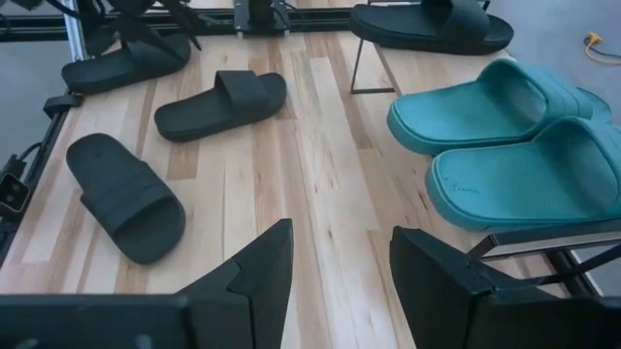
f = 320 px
Taken left-right from the claw, the teal slide at x=488, y=111 is located 19 cm to the right.
Getting the TCP in line with the dark slide at x=441, y=25 takes 17 cm to the right and 10 cm up.
The teal slide at x=488, y=111 lies ahead of the gripper tips, along the gripper axis, by 26 cm.
The straight-line distance between the gripper tips and the black slide at x=134, y=206 is 37 cm.
Ignoring sideways offset, the dark slide at x=441, y=25 is ahead of the fingertips along the tool axis by 39 cm.
